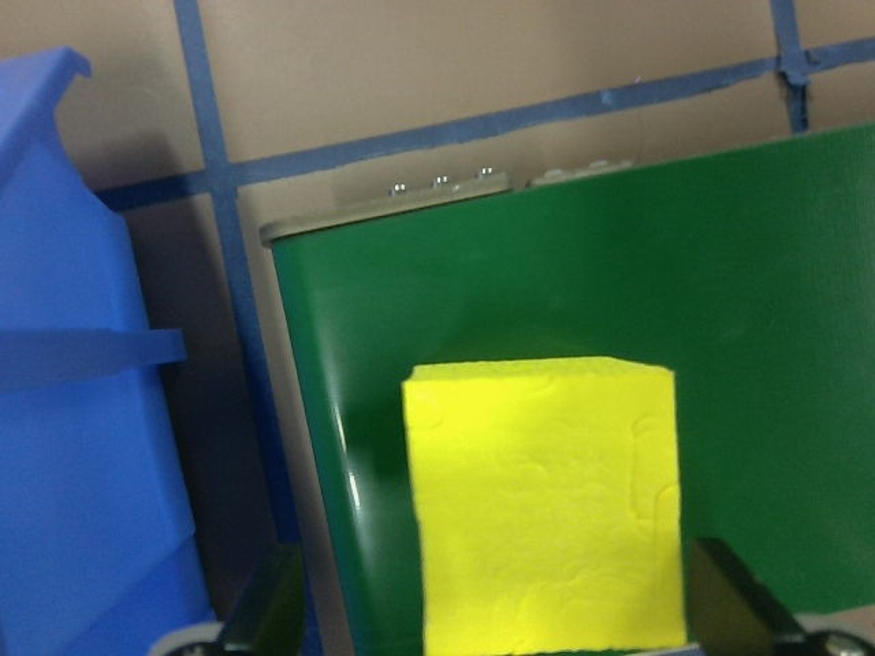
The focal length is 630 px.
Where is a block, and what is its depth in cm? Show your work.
Location: (547, 504)
Opposite edges: (416, 513), (680, 498)
Apparent span = sqrt((680 - 416)**2 + (513 - 498)**2) = 264 px
Real span ~ 6.1 cm
Distance from the camera = focal length * real span / apparent span = 630 * 6.1 / 264 = 14.6 cm
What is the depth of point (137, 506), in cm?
21.7
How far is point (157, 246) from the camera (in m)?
0.27
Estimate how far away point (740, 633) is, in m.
0.12
